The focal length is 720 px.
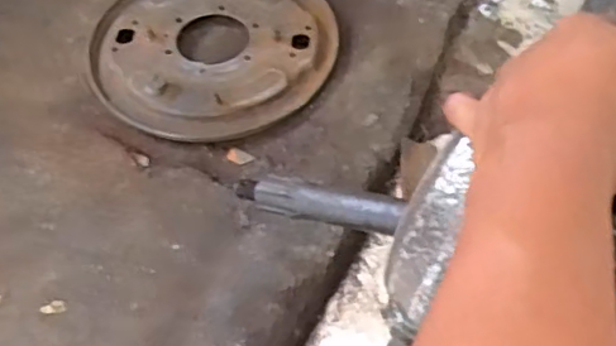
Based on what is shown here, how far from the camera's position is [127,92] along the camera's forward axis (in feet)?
2.71

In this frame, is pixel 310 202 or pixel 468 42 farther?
pixel 468 42

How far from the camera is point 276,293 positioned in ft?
2.25

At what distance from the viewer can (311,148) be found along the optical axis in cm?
79.5

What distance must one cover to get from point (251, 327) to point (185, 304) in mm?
69

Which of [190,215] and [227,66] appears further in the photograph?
[227,66]

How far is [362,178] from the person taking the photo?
75.9 cm

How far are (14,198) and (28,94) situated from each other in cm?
13.9

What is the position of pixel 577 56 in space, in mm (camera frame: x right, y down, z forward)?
(108, -47, 286)

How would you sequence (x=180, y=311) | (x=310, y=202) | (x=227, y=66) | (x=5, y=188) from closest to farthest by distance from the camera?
1. (x=310, y=202)
2. (x=180, y=311)
3. (x=5, y=188)
4. (x=227, y=66)

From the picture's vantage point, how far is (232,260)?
707 millimetres

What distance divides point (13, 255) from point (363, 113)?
1.316ft

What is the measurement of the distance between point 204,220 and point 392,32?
13.28 inches

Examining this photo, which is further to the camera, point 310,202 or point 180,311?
point 180,311

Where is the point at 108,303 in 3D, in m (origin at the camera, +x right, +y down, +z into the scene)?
(-0.192, 0.126, 0.691)

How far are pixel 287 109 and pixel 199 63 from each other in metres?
0.12

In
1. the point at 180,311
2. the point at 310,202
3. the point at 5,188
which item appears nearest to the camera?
the point at 310,202

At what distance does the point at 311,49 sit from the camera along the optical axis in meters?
0.86

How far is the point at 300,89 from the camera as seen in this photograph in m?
0.83

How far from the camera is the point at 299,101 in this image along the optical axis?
2.695ft

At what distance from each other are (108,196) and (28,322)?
150mm

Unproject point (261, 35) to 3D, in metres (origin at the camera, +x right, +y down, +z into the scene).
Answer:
(-0.056, -0.164, 0.860)

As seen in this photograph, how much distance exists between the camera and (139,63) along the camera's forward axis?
84.7 cm
